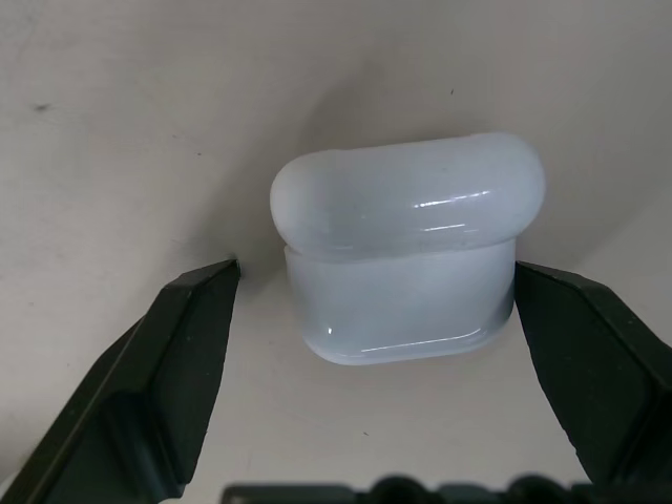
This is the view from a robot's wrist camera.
I want to know how far point (25, 120) is from point (247, 186).
1: 2 in
2: 1 in
1

Along the viewing direction, how far away is the closed white case near (404, 210)?
1: 2 in
2: 3 in
2

Distance of point (353, 277) from the lens?
1: 2 in
2: 3 in
2

How far from the camera would you say point (373, 292) is?
1: 6 in
2: 2 in
3: 3 in
3

Measure the straight-line distance from point (353, 277) to point (621, 357).
1: 7 in
2: 2 in
3: 1 in
4: 4 in
2

Pick the nearer of point (81, 277) and point (610, 372).
1: point (81, 277)
2: point (610, 372)
2

